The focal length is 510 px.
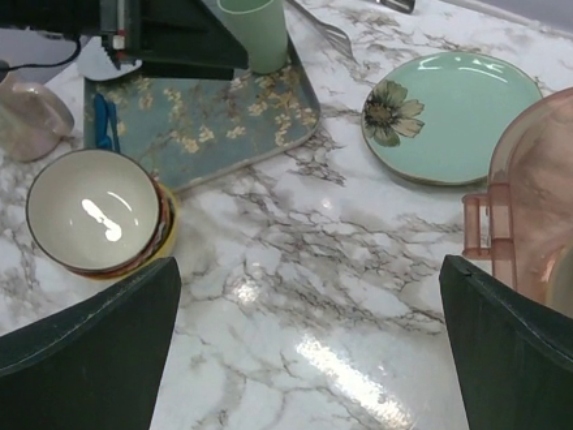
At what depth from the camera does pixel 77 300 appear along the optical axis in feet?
1.89

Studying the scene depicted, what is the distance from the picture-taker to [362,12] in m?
0.73

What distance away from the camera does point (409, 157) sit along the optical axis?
0.55 meters

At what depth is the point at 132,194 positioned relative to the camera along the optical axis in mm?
497

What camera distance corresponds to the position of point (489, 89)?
0.58 meters

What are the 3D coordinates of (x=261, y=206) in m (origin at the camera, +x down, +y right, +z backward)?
(-0.010, -0.027, -0.578)

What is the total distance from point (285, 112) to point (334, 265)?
22.9cm

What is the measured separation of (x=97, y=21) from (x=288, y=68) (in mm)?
366

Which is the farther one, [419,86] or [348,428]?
[419,86]

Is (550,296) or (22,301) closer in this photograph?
(550,296)

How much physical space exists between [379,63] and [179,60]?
369 mm

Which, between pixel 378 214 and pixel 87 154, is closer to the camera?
pixel 87 154

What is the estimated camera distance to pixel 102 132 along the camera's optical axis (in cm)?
71.4

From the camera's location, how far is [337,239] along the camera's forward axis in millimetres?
526

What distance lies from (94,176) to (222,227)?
0.15 meters

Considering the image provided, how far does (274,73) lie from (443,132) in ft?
0.83

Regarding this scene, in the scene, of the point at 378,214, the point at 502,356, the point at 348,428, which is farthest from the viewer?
the point at 378,214

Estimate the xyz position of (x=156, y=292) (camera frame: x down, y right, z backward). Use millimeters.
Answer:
(20, -33, -134)

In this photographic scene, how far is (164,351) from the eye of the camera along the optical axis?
0.463 feet

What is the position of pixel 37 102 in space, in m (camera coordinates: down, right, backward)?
(-0.145, -0.319, -0.676)

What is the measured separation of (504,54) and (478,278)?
0.58 metres

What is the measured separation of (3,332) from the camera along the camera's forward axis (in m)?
0.58

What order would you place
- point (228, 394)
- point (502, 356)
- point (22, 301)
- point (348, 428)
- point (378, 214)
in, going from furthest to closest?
point (22, 301) → point (378, 214) → point (228, 394) → point (348, 428) → point (502, 356)
